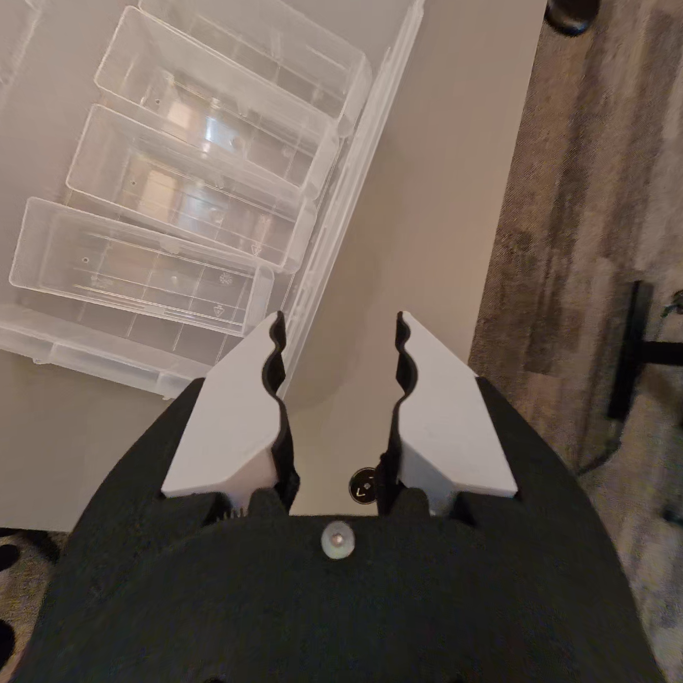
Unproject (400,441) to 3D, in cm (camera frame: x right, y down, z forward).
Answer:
(1.5, 2.5, 7.1)

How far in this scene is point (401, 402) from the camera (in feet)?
0.269

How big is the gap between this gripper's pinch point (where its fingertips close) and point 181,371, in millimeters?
134

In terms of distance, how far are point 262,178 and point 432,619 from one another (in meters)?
0.251

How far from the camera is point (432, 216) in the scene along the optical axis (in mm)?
270

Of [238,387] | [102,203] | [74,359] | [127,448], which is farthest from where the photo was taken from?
[127,448]

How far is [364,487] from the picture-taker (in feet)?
0.880

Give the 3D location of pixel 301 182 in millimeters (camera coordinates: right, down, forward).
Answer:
(-34, -135, 242)

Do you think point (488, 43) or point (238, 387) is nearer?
point (238, 387)

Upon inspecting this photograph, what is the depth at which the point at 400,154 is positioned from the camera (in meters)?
0.262

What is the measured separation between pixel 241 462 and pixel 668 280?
1.806m

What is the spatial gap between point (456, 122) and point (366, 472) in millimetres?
340

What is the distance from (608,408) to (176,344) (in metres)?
1.557

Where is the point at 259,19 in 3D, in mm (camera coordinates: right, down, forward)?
(-62, -243, 216)

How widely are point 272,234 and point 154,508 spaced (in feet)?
0.731

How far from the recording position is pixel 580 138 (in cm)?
107.5

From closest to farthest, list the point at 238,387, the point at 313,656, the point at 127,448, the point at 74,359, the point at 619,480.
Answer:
the point at 313,656 < the point at 238,387 < the point at 74,359 < the point at 127,448 < the point at 619,480

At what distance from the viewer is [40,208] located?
19.7 cm

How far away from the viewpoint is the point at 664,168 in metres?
1.159

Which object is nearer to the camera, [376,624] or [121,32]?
[376,624]

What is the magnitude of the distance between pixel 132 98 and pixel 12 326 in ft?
0.595

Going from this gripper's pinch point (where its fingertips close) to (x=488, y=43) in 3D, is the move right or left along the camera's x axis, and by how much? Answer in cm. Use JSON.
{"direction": "right", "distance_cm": 14.0}

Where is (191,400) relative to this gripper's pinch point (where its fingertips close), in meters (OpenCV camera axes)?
(-0.043, 0.032, -0.070)

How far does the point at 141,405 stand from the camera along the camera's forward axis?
0.229 metres

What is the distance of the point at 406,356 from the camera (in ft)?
0.334

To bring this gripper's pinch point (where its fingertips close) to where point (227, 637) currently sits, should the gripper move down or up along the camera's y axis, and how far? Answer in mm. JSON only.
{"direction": "down", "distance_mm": 55}

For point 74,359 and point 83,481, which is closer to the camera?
point 74,359
